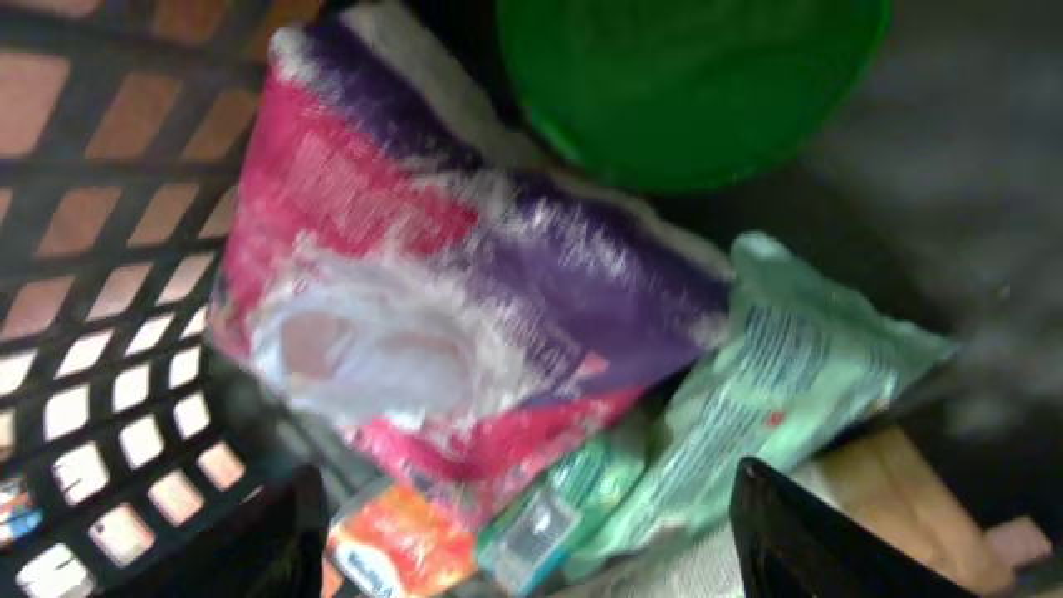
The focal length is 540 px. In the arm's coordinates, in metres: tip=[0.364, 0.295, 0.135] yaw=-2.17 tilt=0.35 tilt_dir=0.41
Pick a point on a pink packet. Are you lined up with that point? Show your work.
Pink packet: pixel (449, 284)
Going straight down, the gripper lands at: (581, 392)
Error right in the image ~ -0.032 m
Error up in the image ~ 0.027 m
Image right, in the arm's axes = (cos(yaw), sin(yaw)) = (cos(-2.17), sin(-2.17)) = (-0.564, -0.826)
Image up, in the arm's axes = (-sin(yaw), cos(yaw)) = (0.826, -0.564)
Move = error right * image right + error up * image up = -0.032 * (-0.564, -0.826) + 0.027 * (0.826, -0.564) = (0.040, 0.011) m
Goal = tip + move = (0.364, 0.295) + (0.040, 0.011) = (0.404, 0.306) m
Distance to move = sqrt(0.040**2 + 0.011**2) = 0.041 m
Lined up (within 0.02 m)? 0.041 >= 0.02, so no
